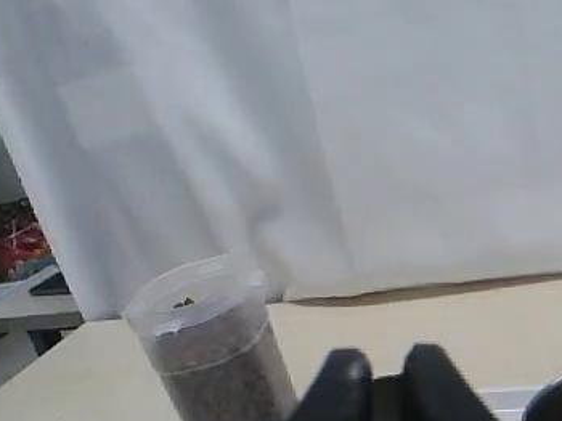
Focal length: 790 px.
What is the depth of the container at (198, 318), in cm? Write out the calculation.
True span ≈ 7.0 cm
Edges: (169, 393), (273, 336)
Span in the image = √((273 − 169)² + (393 − 336)²) = 119 px
Depth = focal length × true span / span in the image = 790 × 7.0 / 119 = 46.5 cm
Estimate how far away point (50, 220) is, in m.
0.958
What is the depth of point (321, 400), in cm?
9.5
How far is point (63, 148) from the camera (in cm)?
89.7
